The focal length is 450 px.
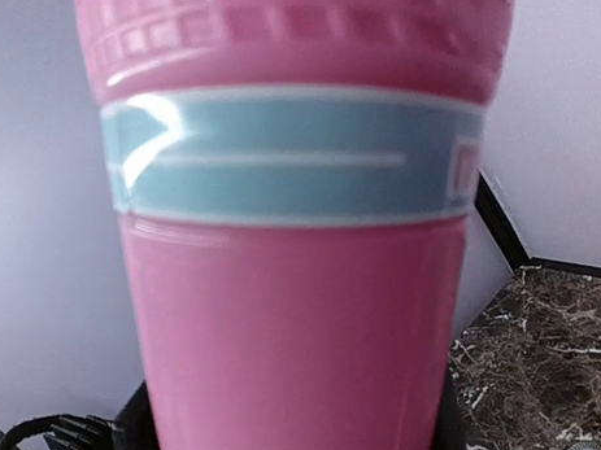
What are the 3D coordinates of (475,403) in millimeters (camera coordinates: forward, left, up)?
(530, -236, -237)

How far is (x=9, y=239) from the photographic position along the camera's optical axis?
533 millimetres

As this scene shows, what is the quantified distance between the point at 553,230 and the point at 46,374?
809 millimetres

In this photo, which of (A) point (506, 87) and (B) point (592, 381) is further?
(A) point (506, 87)

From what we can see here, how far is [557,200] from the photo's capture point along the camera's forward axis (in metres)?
0.584

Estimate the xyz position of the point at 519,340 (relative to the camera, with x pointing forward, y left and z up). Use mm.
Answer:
(571, -316, -162)

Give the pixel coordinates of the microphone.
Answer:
(295, 375)

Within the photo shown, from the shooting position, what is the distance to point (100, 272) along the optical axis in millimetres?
572

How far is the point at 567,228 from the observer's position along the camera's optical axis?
1.977ft

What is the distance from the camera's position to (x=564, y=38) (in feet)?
1.309

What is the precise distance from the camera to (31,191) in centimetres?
54.2

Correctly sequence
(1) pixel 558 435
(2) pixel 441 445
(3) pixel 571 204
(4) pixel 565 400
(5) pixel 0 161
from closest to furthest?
(2) pixel 441 445
(1) pixel 558 435
(4) pixel 565 400
(5) pixel 0 161
(3) pixel 571 204

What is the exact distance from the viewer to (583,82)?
41.6 cm

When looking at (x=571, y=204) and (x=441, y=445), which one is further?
(x=571, y=204)

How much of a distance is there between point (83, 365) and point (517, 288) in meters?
0.684

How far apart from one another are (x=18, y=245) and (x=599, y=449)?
73.5 cm

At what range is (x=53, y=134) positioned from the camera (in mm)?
548

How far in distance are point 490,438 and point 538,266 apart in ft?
1.088
